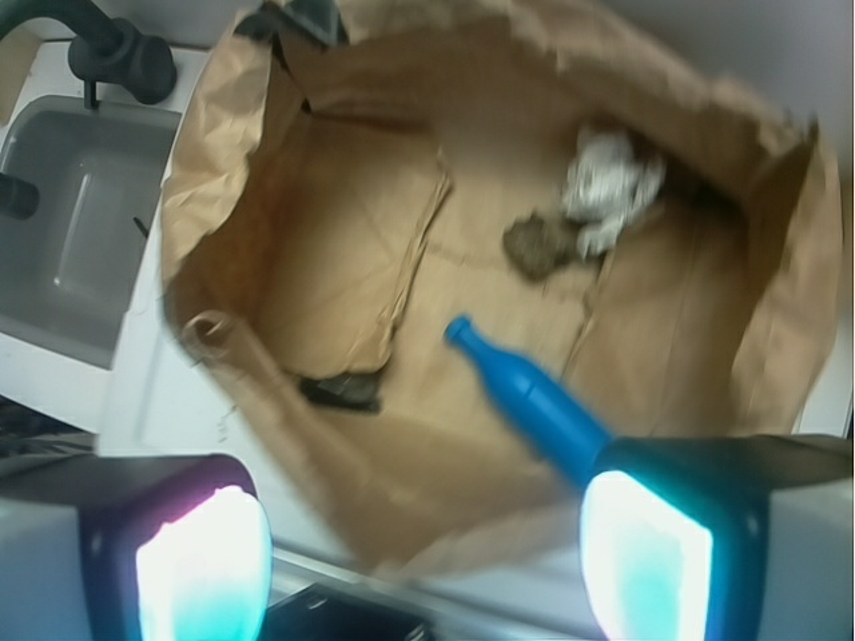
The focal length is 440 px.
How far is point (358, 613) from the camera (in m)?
0.24
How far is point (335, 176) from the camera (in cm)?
26.7
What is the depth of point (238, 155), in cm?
15.9
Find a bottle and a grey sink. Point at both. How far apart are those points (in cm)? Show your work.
Bottle: at (532, 397), depth ≈ 22.4 cm
Grey sink: at (80, 221), depth ≈ 35.2 cm
Difference in the image plane ≈ 36.0 cm
Depth difference = 35.2 − 22.4 = 12.8 cm
Total distance = √(difference in the image plane² + depth difference²) = √(36.0² + 12.8²) = 38.2 cm
